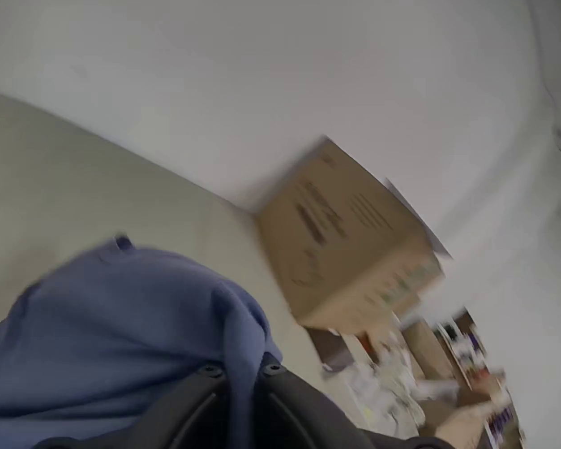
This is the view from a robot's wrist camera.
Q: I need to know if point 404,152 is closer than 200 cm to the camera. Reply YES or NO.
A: YES
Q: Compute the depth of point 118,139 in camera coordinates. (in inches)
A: 29.0 in
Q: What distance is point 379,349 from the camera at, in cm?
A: 107.2 cm
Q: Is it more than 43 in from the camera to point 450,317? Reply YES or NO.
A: YES
